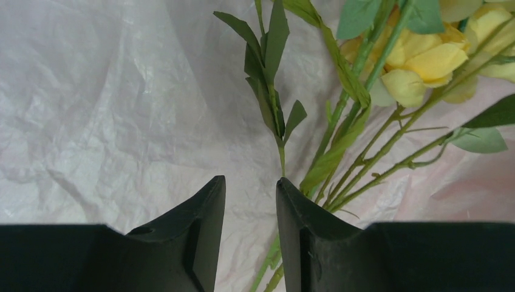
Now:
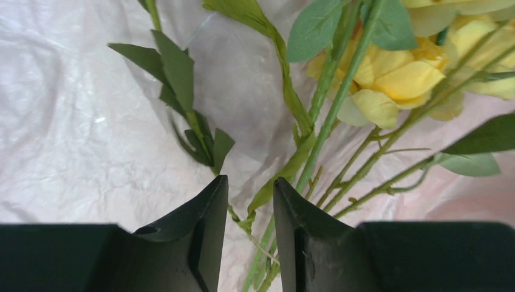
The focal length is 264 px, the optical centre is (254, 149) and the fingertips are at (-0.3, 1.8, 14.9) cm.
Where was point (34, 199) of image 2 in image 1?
[76, 170]
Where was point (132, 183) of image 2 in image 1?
[169, 158]
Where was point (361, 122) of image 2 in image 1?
[386, 102]
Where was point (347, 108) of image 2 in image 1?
[375, 88]
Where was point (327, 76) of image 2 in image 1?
[362, 57]
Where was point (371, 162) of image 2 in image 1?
[394, 139]
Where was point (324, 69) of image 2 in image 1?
[359, 50]
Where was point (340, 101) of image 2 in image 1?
[373, 79]
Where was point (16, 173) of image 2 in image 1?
[63, 141]
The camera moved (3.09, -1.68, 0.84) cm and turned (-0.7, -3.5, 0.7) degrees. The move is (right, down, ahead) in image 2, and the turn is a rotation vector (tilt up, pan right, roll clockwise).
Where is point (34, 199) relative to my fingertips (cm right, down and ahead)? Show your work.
In image 1: (76, 170)
Lens distortion: small
Without the rotation = (76, 170) rotated by (0.7, 3.5, -0.7) degrees = (99, 168)
Shift in x = 99 - 34 = 65 px
Pixels from centre = 99 - 254 = -155 px
Depth = (focal length × move right - pixels from centre × move ahead) / shift = (264 × 3.09 - (-155) × 0.84) / 65 = (815.76 - (-130.2)) / 65 = 945.96 / 65 = 14.6 cm
Right of the camera ≈ -12.4 cm
Down from the camera ≈ 2.8 cm
Offset = (right, down, depth) - fingertips = (-12.4, 2.8, 14.6) - (-0.3, 1.8, 14.9) = (-12.1, 1.0, -0.3) cm
Between the fingers? no
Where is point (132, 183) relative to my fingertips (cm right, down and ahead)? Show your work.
In image 1: (169, 158)
Lens distortion: small
Without the rotation = (169, 158) rotated by (0.7, 3.5, -0.7) degrees = (187, 156)
Shift in x = 187 - 132 = 55 px
Pixels from centre = 187 - 254 = -67 px
Depth = (focal length × move right - pixels from centre × move ahead) / shift = (264 × 3.09 - (-67) × 0.84) / 55 = (815.76 - (-56.28)) / 55 = 872.04 / 55 = 15.9 cm
Right of the camera = (x - centre x) × depth / focal length = (132 - 254) × 15.9 / 264 = -7.3 cm
Down from the camera = (y - centre y) × depth / focal length = (183 - 149) × 15.9 / 264 = 2.0 cm
Offset = (right, down, depth) - fingertips = (-7.3, 2.0, 15.9) - (-0.3, 1.8, 14.9) = (-7.0, 0.2, 1.0) cm
Between the fingers? no
